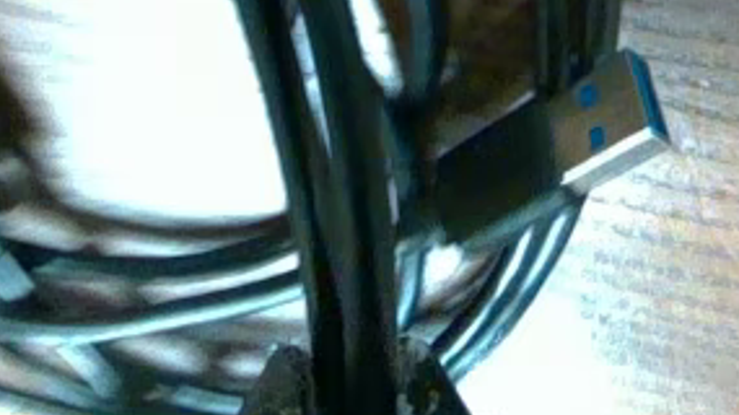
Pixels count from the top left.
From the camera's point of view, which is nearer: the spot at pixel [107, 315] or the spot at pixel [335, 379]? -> the spot at pixel [335, 379]
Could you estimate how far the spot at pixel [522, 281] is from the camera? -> 12.0 cm
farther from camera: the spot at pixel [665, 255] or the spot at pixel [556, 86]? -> the spot at pixel [665, 255]
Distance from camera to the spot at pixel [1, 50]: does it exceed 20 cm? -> nope
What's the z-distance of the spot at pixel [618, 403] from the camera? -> 14.1 cm
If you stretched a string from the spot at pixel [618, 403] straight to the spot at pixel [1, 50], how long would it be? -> 11.0 cm
